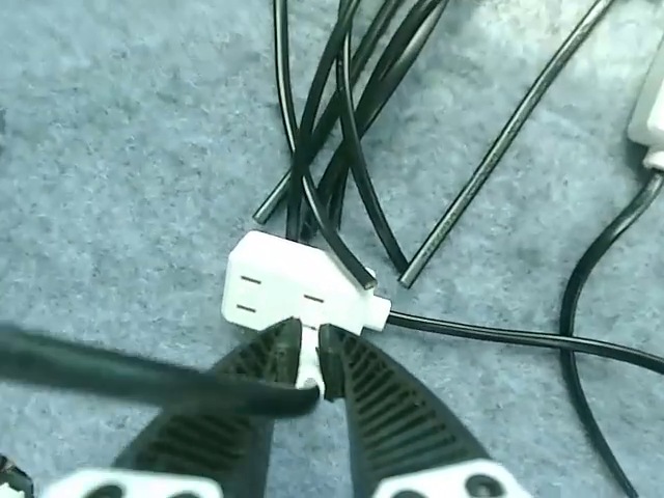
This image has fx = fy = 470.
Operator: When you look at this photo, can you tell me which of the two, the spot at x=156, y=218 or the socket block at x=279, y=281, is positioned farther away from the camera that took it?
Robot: The farther one is the spot at x=156, y=218.
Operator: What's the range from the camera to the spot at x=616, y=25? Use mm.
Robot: Approximately 164 mm.
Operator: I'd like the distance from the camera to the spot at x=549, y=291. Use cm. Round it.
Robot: About 17 cm.
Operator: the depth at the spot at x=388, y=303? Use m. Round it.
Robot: About 0.16 m from the camera.
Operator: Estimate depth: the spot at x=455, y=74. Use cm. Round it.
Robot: Maybe 17 cm.
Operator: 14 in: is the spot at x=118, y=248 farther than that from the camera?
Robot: nope
